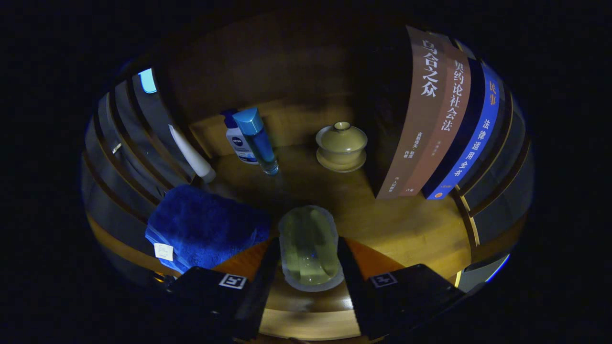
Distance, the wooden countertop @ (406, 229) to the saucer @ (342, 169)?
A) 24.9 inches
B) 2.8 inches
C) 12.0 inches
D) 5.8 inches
D)
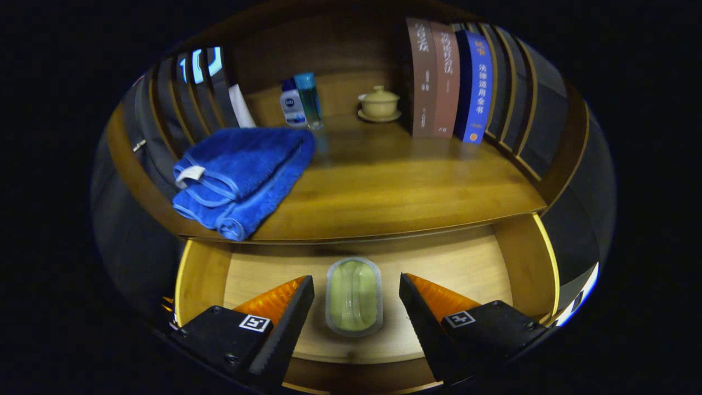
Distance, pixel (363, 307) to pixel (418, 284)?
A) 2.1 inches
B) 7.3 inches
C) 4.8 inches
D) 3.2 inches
C)
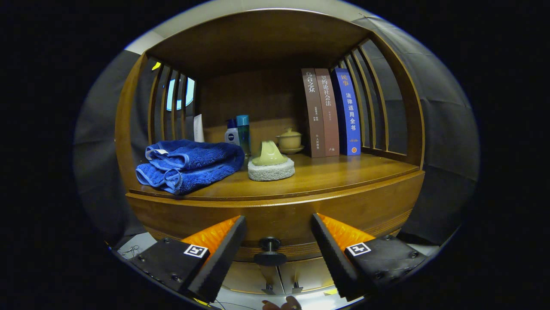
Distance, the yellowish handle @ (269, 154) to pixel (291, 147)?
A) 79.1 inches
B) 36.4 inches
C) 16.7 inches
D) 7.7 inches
D)
